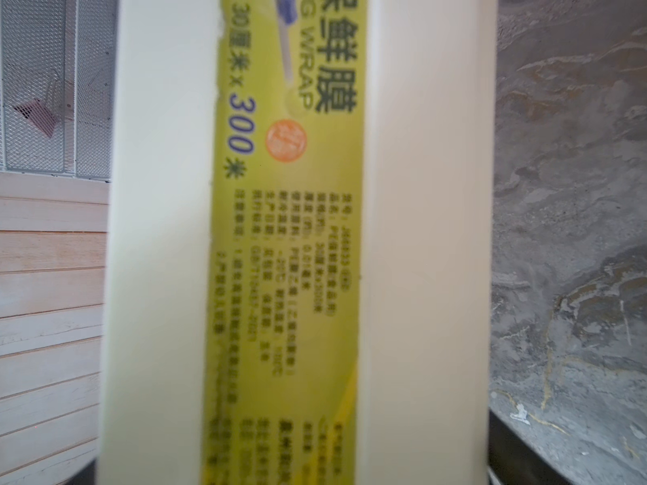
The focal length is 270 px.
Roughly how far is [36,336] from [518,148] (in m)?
0.699

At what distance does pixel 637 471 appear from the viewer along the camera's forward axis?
0.583 feet

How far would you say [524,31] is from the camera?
0.211 meters

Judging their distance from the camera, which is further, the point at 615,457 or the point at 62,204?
the point at 62,204

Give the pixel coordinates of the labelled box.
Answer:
(428, 209)

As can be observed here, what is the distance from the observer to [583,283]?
19.2cm

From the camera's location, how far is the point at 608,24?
0.592 ft

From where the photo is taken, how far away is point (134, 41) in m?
0.053

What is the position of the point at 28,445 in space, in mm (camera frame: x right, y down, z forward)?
(-516, 332, 465)

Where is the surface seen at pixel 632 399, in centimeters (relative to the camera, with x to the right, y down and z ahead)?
(19.5, 9.3, 17.8)

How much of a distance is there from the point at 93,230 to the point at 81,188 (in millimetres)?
67

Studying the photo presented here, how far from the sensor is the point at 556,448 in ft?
0.670

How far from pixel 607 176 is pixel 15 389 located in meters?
0.787

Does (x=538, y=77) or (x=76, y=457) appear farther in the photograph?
(x=76, y=457)

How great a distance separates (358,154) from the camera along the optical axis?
5.7 centimetres

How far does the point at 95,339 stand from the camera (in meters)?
0.499

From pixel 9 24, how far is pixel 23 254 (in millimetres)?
291
